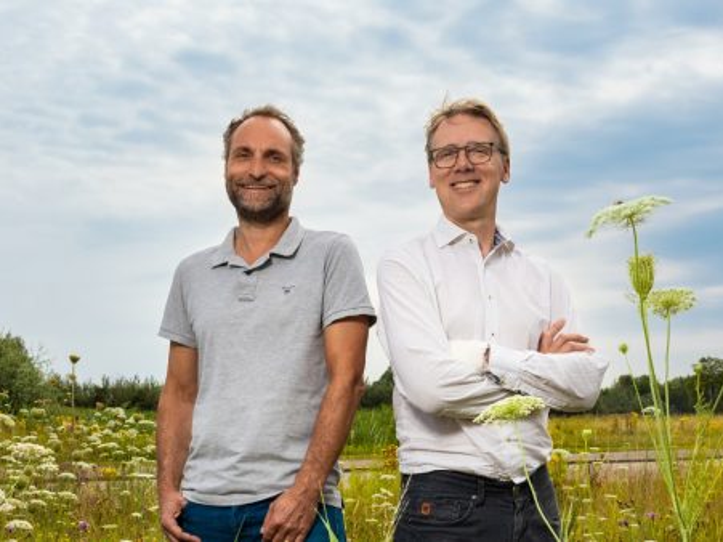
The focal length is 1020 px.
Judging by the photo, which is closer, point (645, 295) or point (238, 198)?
point (645, 295)

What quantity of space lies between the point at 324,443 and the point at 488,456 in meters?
0.54

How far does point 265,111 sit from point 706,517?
4440 mm

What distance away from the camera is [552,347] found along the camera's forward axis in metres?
3.10

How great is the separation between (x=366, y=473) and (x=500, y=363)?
508cm

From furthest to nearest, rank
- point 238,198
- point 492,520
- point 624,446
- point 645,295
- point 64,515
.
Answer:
1. point 624,446
2. point 64,515
3. point 238,198
4. point 492,520
5. point 645,295

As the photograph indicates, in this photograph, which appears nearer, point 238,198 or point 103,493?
point 238,198

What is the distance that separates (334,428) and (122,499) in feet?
15.0

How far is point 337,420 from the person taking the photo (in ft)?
10.2

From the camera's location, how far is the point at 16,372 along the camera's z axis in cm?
1759

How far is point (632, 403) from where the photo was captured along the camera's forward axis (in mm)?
18434

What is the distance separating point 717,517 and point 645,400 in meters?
7.35

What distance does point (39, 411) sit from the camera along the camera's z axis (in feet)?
27.6

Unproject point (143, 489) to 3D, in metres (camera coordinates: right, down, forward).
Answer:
(-1.57, 1.58, 7.35)

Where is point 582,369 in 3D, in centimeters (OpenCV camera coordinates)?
(65, 29, 301)

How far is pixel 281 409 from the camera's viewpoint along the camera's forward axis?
3.21m

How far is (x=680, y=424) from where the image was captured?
1312 centimetres

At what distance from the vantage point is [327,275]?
3.36 m

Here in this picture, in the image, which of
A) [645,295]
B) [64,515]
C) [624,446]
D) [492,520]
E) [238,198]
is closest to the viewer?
[645,295]

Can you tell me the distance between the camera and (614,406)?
1939 centimetres

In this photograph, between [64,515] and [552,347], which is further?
[64,515]

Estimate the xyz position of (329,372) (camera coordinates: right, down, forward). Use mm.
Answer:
(-101, 322, 3231)

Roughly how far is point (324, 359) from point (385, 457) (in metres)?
4.11
